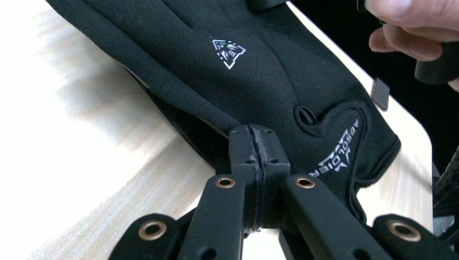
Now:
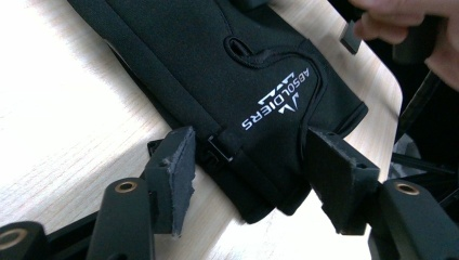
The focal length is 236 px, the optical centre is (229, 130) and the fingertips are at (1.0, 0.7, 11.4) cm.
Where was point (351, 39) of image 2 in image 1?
[380, 97]
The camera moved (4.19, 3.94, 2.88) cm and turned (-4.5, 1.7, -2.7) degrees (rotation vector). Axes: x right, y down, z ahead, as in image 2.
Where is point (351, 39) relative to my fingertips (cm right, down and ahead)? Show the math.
Same point in image 1: (380, 97)
Lens distortion: small
Corrected for the turn = (380, 97) rotated by (4.5, -1.7, 2.7) degrees = (374, 86)
Shift in y = 86 - 39 = 47 px
Pixels from centre = 86 - 130 = -44 px
Depth = (focal length · move down - pixels from centre · move ahead) / shift = (236 · 3.94 - (-44) · 2.88) / 47 = (929.84 - (-126.72)) / 47 = 1056.56 / 47 = 22.5 cm
Right of the camera = (x - centre x) · depth / focal length = (351 - 229) · 22.5 / 236 = 11.6 cm
Down from the camera = (y - centre y) · depth / focal length = (39 - 130) · 22.5 / 236 = -8.7 cm
From the fingertips = (right, down, depth) - fingertips = (11.6, -8.7, 22.5) - (1.0, 0.7, 11.4) = (10.6, -9.4, 11.1) cm
Would the fingertips close on that exact spot? no
